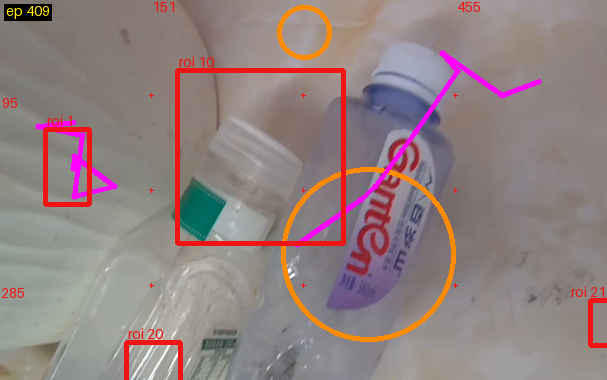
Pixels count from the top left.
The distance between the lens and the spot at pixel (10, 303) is 177 mm.
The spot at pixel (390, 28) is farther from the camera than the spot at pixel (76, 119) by 58 mm.
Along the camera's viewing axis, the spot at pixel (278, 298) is 161 mm out.
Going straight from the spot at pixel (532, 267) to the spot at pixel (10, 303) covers 213 mm.
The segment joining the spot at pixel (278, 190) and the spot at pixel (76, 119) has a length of 80 mm.
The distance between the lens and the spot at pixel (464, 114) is 199 mm.
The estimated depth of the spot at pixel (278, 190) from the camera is 195 mm.
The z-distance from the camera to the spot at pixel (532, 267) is 172 mm.
